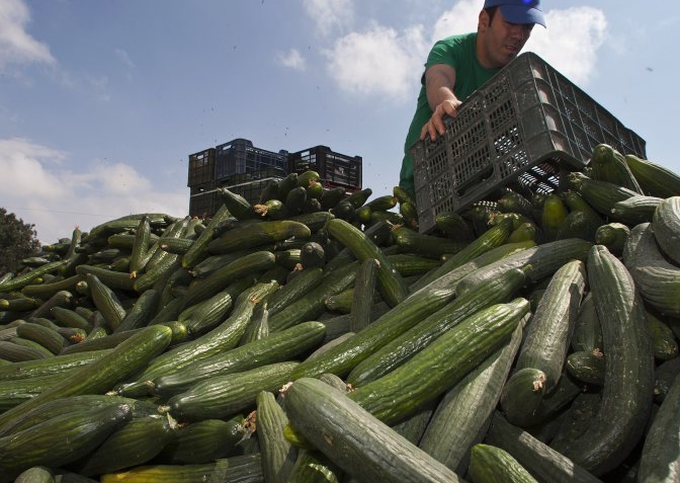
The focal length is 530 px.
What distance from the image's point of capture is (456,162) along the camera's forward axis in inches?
188

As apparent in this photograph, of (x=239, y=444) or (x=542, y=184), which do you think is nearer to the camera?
(x=239, y=444)

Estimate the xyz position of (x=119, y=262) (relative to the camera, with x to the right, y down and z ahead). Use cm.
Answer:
(-246, 24, 597)

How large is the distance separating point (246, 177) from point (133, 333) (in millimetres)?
7658

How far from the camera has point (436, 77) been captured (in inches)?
226

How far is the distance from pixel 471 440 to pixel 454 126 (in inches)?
139

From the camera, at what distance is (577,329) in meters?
2.64

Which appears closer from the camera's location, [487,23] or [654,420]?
[654,420]

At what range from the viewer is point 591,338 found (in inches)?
99.9

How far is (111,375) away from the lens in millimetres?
2829

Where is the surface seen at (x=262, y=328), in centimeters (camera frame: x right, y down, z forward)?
(-52, 59, 356)

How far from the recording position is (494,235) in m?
3.91

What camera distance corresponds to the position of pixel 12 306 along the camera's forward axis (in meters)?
6.67

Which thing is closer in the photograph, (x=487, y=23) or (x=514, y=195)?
(x=514, y=195)

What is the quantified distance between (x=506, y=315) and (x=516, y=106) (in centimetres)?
233

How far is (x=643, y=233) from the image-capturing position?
300cm

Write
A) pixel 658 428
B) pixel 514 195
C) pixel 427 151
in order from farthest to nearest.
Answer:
pixel 427 151
pixel 514 195
pixel 658 428

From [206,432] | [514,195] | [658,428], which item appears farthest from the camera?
[514,195]

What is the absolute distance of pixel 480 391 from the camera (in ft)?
7.43

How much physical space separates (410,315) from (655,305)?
1198mm

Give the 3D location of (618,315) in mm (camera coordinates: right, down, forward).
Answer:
(1304, 345, 2418)

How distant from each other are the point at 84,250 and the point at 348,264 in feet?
13.5

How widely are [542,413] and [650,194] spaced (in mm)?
2343
